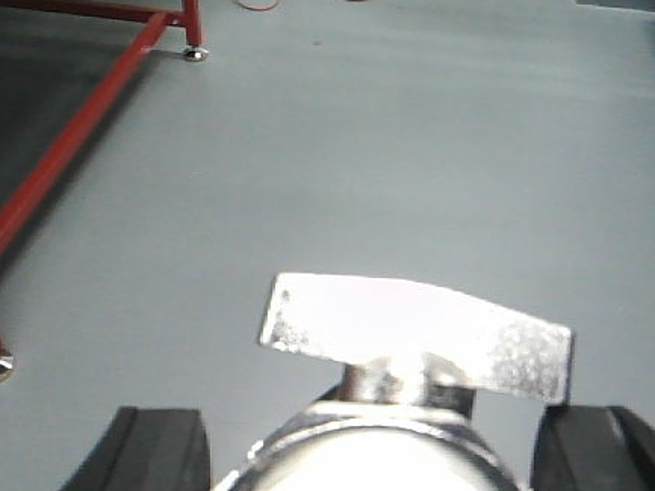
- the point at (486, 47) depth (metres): 2.71
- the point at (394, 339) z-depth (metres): 0.12
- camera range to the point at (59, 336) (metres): 1.60
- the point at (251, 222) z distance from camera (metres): 1.90
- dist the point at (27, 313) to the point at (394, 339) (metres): 1.67
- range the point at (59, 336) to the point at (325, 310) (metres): 1.59
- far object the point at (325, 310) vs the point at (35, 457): point at (35, 457)
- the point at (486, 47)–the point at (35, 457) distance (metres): 2.05
